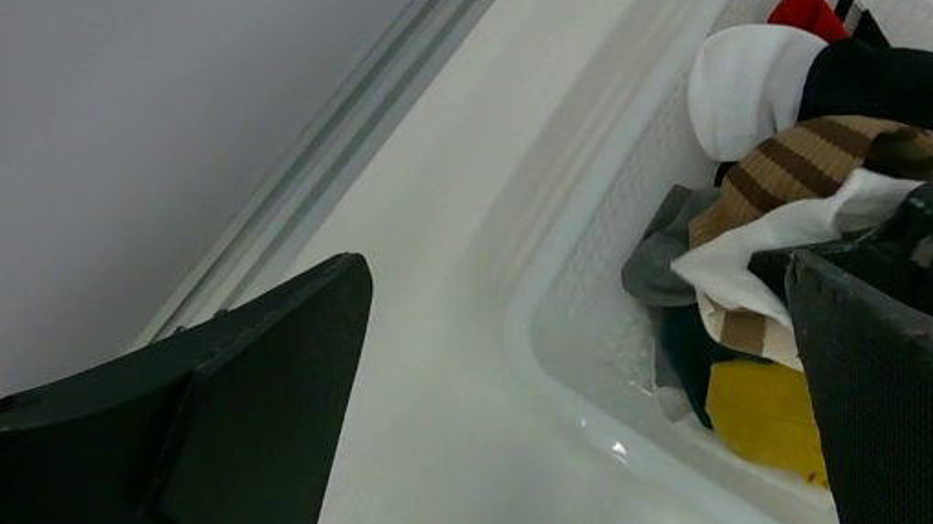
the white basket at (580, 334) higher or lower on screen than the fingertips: lower
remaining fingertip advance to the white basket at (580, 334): 121 mm
